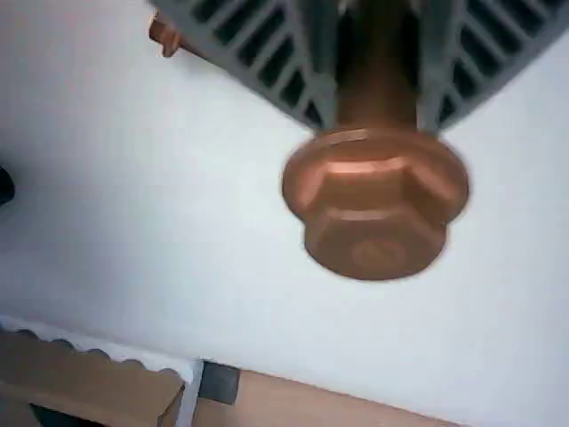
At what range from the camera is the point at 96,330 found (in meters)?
0.291

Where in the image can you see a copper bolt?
(375, 200)

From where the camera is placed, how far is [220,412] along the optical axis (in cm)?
29.2

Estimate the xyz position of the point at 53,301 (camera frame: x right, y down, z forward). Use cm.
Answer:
(-15.8, 6.6, 29.1)

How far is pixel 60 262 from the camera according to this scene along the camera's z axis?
295 mm

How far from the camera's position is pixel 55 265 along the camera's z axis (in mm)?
295

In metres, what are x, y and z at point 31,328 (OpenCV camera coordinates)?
(-0.172, 0.085, 0.286)

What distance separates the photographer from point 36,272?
0.292m

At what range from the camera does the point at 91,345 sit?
0.289 meters

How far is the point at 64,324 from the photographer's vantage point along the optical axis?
289 millimetres

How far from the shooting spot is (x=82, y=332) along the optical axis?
29.0cm
